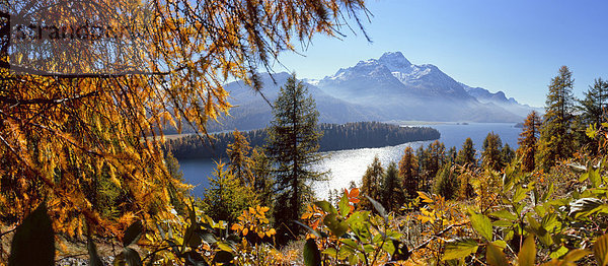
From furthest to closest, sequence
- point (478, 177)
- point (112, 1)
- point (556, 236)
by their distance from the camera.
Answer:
1. point (478, 177)
2. point (112, 1)
3. point (556, 236)

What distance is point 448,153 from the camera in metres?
51.6

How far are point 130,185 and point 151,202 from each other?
0.88 ft

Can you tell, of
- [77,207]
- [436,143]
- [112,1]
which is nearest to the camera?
[77,207]

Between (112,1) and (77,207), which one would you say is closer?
(77,207)

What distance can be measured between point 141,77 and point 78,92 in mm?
445

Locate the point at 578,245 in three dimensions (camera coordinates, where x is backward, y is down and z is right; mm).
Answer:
(-861, 361, 883)

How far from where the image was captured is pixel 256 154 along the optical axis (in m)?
17.9

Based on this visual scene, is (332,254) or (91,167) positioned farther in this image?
(91,167)

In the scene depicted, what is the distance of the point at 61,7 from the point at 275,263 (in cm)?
246

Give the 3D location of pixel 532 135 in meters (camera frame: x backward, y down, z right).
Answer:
(-24.08, 0.23, 20.60)

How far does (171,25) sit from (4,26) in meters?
0.98

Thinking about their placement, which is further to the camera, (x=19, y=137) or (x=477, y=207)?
(x=477, y=207)

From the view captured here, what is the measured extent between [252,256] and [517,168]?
1779mm

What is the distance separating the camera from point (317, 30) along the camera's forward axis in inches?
84.6

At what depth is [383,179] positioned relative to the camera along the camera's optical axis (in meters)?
31.7

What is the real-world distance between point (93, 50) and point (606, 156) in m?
3.42

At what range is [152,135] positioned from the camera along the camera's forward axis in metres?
2.19

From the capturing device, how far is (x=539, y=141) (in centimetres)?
2025

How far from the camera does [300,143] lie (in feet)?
53.8

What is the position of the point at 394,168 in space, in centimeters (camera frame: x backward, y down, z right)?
(-3111, 407, 1056)

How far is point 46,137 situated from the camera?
71.5 inches

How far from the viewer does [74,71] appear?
2.06 meters
